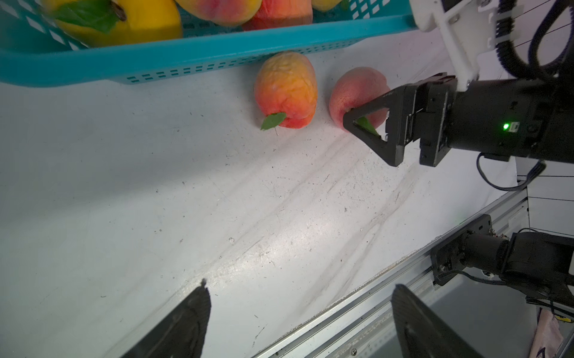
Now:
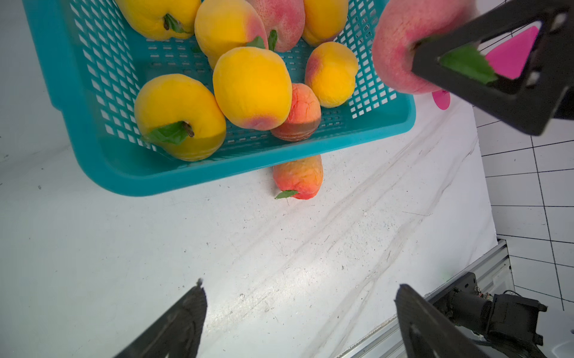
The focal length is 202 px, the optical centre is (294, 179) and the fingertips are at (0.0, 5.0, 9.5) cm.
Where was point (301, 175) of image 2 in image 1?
[288, 88]
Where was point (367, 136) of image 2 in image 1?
[373, 27]
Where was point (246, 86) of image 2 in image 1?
out of view
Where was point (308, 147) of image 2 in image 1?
[291, 32]
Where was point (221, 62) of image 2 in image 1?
out of view
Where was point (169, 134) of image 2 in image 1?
[90, 17]
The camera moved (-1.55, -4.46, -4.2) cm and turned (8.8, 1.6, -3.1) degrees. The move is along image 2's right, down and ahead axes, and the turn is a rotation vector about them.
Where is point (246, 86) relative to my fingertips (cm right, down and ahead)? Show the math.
In image 1: out of view, so can't triangulate
Estimated depth ≈ 17.6 cm
Right of the camera ≈ -4.2 cm
Down from the camera ≈ -7.7 cm
From the fingertips = (right, down, depth) - fingertips = (-4.2, -7.7, 17.6) - (0.0, 5.0, 9.5) = (-4.2, -12.7, 8.1) cm
Between the fingers? no
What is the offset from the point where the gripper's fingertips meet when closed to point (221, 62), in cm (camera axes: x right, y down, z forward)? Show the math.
In image 1: out of view, so can't triangulate
Estimated depth ≈ 18.1 cm
Right of the camera ≈ -6.6 cm
Down from the camera ≈ -9.9 cm
From the fingertips = (right, down, depth) - fingertips = (-6.6, -9.9, 18.1) - (0.0, 5.0, 9.5) = (-6.6, -14.9, 8.6) cm
Between the fingers? no
